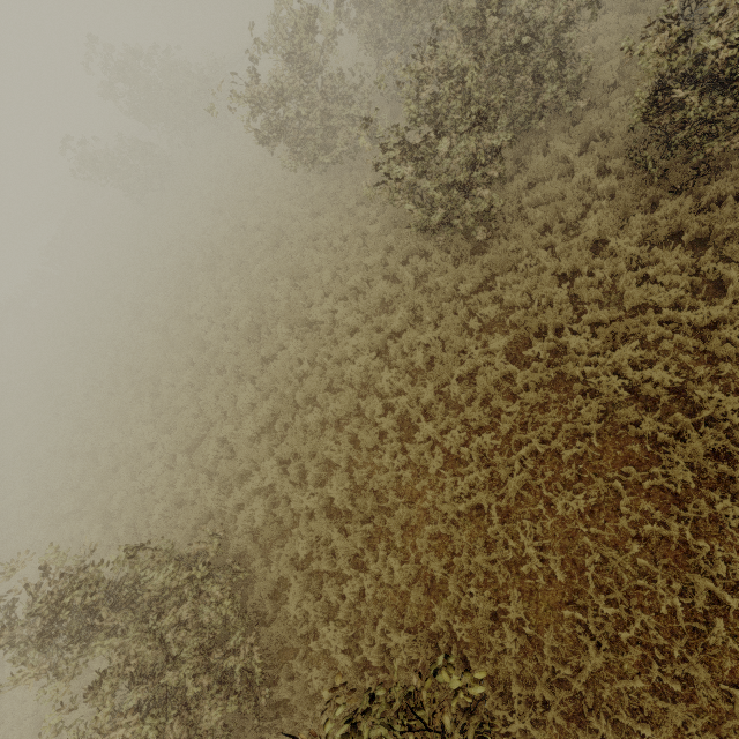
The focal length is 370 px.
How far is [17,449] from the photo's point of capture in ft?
62.7

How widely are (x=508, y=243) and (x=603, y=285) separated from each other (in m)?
2.47

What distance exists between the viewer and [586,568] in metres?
6.07

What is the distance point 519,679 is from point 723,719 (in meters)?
2.48

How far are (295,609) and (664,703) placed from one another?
625cm

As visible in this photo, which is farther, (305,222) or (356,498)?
(305,222)

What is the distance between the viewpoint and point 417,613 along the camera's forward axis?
7020 millimetres

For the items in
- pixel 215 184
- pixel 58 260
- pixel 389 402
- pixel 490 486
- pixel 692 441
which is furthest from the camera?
pixel 58 260

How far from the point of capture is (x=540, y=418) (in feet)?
24.4

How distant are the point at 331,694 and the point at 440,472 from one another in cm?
461

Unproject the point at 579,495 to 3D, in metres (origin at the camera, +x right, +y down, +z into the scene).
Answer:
(3.45, 2.08, 6.08)

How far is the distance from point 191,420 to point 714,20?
14874 mm

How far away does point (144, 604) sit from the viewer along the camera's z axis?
7.24 meters

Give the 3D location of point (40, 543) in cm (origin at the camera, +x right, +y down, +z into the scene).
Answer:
(-1303, 689, 1466)

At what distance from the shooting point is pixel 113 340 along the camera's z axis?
1911 cm

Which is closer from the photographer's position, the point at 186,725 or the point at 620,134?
the point at 186,725

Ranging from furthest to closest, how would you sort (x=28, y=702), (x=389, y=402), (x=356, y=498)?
(x=28, y=702) → (x=389, y=402) → (x=356, y=498)

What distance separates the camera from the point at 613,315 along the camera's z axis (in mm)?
7422

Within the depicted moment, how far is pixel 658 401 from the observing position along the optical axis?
6566 mm

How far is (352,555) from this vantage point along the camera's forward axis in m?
7.97

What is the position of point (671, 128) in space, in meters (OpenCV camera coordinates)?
(5.49, -4.38, 6.72)

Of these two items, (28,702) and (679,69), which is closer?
(679,69)

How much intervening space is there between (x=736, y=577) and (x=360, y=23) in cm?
1703
